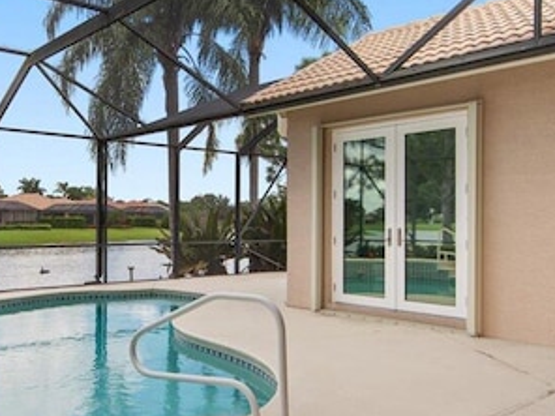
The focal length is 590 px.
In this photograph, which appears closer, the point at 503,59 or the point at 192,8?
the point at 503,59

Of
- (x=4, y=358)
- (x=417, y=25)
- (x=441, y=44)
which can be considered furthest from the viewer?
(x=417, y=25)

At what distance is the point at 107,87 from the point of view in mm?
16879

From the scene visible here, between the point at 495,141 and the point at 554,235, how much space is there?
3.83ft

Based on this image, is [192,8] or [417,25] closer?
[417,25]

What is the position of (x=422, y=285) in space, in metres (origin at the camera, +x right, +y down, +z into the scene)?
(1.67, 0.95, 7.52)

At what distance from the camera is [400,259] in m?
7.73

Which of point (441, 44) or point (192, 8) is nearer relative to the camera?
point (441, 44)

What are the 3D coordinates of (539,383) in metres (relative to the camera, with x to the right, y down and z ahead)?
(1.99, 1.39, 5.07)

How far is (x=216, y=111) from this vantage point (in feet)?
30.4

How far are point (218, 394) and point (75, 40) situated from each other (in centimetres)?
536

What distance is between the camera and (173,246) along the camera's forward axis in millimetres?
12148

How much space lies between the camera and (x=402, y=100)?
25.4 ft

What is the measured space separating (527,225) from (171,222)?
23.6 feet

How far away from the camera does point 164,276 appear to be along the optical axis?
1266cm

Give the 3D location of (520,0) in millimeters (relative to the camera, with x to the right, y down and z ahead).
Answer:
(3038, -2677, 8603)

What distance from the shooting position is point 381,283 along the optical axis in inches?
311

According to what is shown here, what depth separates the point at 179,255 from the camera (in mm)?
12386

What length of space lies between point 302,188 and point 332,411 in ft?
16.3

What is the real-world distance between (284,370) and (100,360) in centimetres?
374

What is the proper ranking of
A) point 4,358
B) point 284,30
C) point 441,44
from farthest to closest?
point 284,30 → point 441,44 → point 4,358

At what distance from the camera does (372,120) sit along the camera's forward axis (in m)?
7.95

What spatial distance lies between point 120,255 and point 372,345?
336 inches
